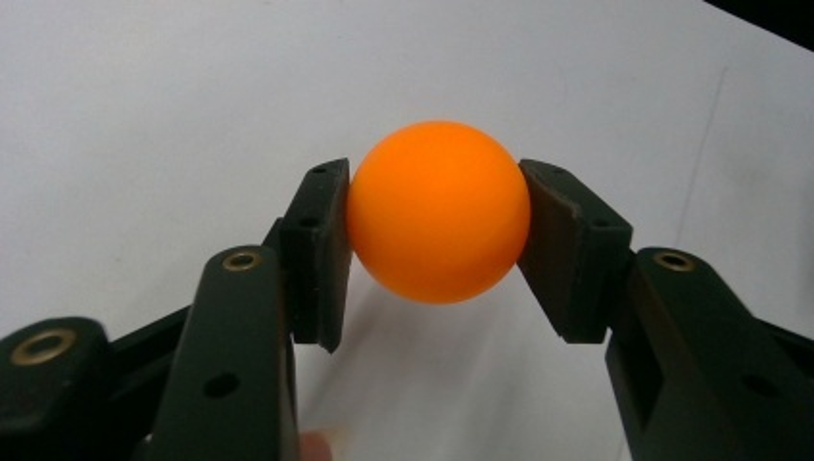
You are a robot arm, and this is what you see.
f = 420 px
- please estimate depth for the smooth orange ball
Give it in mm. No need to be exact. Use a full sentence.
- The depth of the smooth orange ball is 88 millimeters.
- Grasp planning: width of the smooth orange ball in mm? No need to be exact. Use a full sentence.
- The smooth orange ball is approximately 42 millimeters in width.
